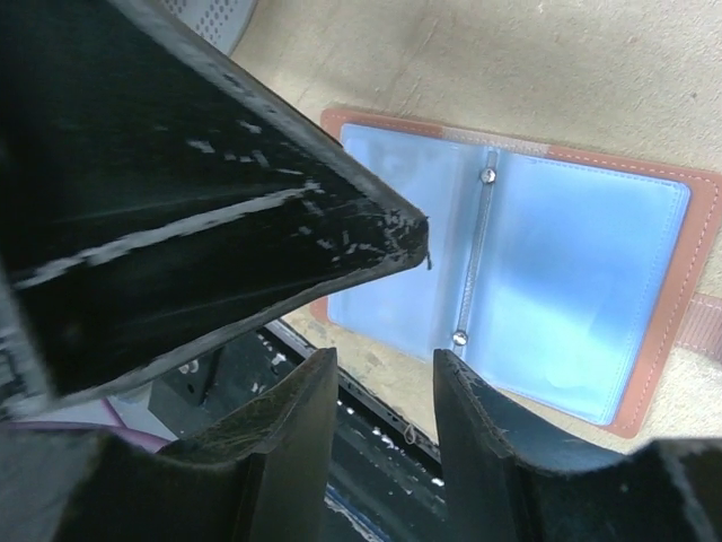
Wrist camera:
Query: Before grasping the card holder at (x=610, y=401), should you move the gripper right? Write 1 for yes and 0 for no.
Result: 1
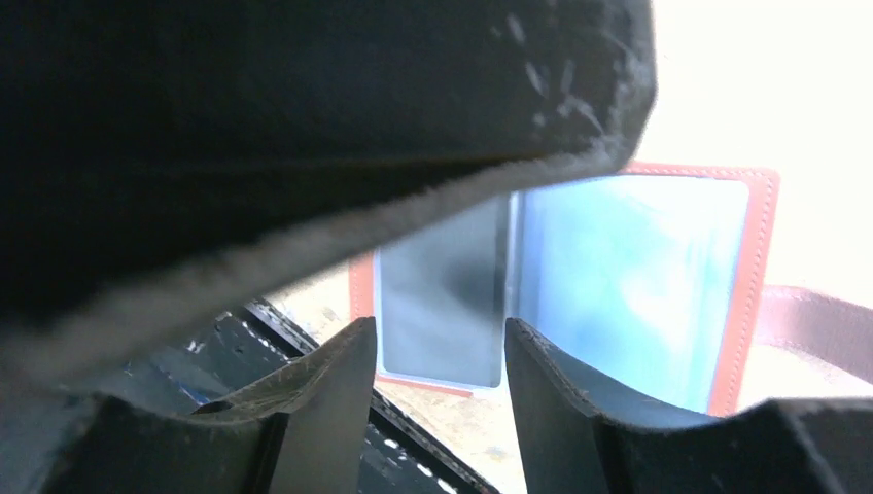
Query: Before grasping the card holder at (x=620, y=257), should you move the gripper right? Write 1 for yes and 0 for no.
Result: 1
